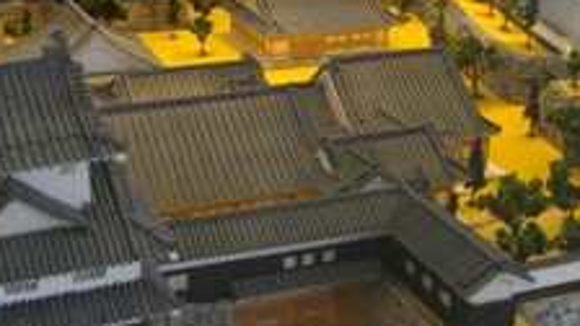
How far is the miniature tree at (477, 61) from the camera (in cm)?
178.5
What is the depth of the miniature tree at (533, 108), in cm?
161.1
